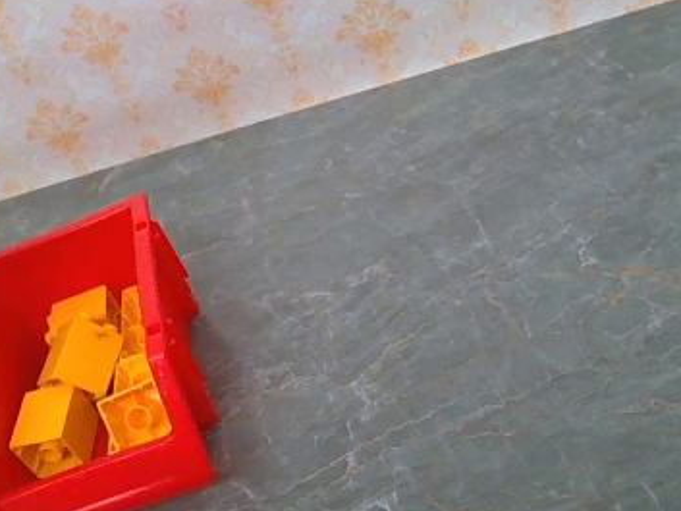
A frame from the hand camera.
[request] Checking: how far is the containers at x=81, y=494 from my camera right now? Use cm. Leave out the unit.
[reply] 34.5
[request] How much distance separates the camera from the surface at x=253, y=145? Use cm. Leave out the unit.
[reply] 60.7
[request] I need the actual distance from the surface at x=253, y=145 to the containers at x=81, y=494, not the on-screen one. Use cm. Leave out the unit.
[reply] 33.5
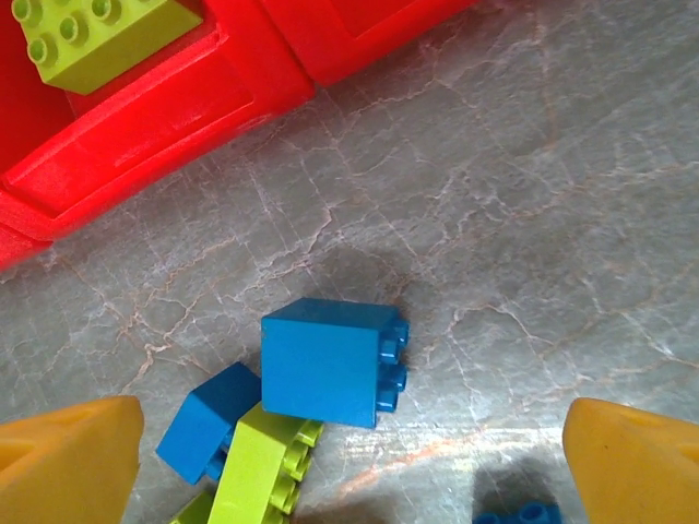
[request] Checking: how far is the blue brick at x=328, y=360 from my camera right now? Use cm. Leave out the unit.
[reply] 13.0
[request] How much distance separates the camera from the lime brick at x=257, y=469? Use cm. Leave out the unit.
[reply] 14.3
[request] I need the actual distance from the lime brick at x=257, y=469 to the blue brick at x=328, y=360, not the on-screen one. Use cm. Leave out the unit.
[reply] 4.9
